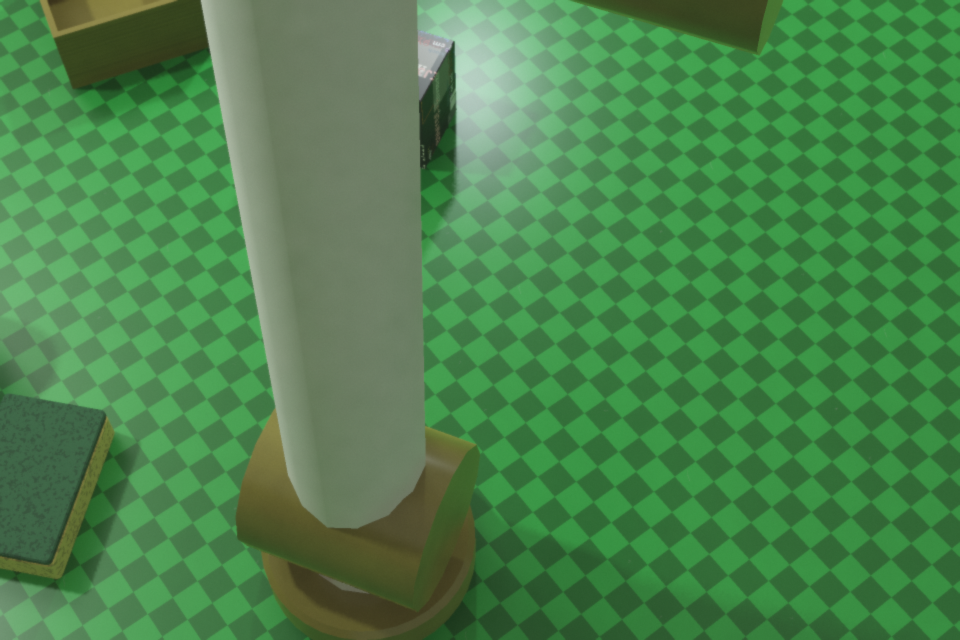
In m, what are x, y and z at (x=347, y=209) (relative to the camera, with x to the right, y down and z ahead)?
(-0.052, -0.044, 0.562)

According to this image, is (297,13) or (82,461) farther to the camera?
(82,461)

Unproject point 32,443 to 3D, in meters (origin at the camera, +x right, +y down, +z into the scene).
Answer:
(-0.292, 0.080, 0.925)

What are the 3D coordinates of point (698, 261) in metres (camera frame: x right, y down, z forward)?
(0.159, -0.043, 1.033)

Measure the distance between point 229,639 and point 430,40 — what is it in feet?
1.468

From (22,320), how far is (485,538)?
0.368 m

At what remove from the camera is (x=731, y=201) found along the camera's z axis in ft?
3.481

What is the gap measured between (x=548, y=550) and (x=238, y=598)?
0.200 m

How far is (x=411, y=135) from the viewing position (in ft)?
1.839

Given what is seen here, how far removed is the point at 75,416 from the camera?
0.935 metres

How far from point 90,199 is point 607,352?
1.324 feet

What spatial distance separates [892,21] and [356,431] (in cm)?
67.0

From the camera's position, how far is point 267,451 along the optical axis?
0.799 m

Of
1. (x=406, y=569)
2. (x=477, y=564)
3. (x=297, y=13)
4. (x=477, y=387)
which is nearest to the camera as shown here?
(x=297, y=13)

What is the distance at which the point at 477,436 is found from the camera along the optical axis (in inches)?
37.83

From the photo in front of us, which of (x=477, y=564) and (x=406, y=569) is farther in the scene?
(x=477, y=564)

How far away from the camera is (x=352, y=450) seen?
715 millimetres

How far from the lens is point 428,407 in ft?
3.190

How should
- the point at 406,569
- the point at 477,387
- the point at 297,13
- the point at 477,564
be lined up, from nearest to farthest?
the point at 297,13 < the point at 406,569 < the point at 477,564 < the point at 477,387

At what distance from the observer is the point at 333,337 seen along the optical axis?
632 mm

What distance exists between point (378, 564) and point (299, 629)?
12.6 centimetres

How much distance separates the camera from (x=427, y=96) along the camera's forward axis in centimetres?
102.0
